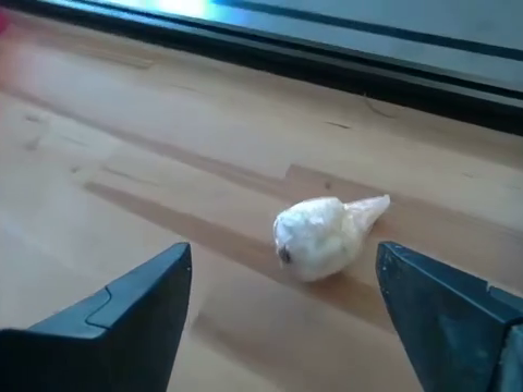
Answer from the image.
Relative to the camera, the garlic bulb @ (x=322, y=237) sits at a depth of 6.1 inches.
Relative to the camera, pixel (x=23, y=287) sits at a depth of 7.7 inches.
Relative to the camera, pixel (x=399, y=211) sits at a depth of 7.6 inches.
Relative to the camera, pixel (x=244, y=75) sits at a depth of 10.5 inches.
Relative to the camera, pixel (x=346, y=265) sits at a depth of 6.5 inches.
